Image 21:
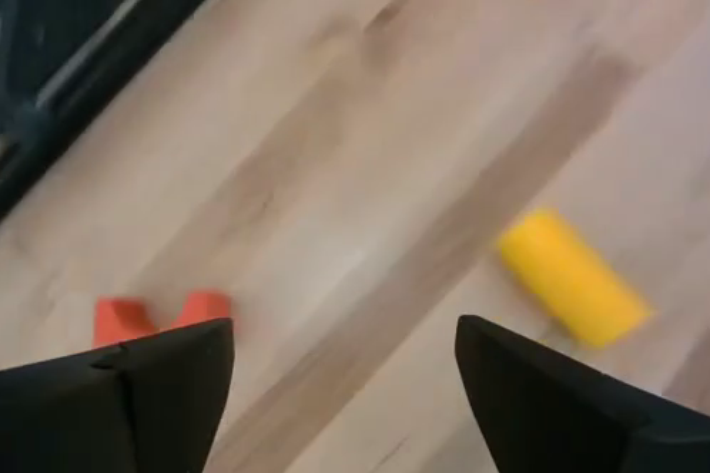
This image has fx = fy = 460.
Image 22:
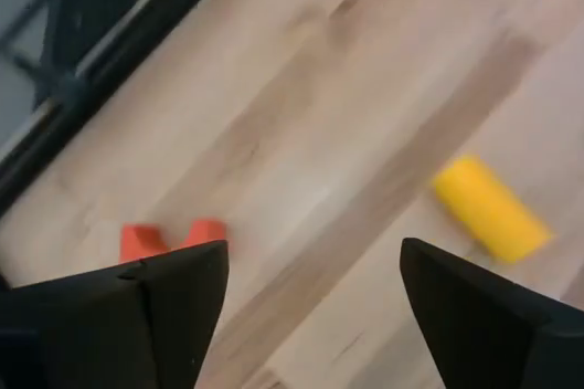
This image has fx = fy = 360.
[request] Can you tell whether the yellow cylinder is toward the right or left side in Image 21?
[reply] Right
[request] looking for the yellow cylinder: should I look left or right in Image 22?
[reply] Right
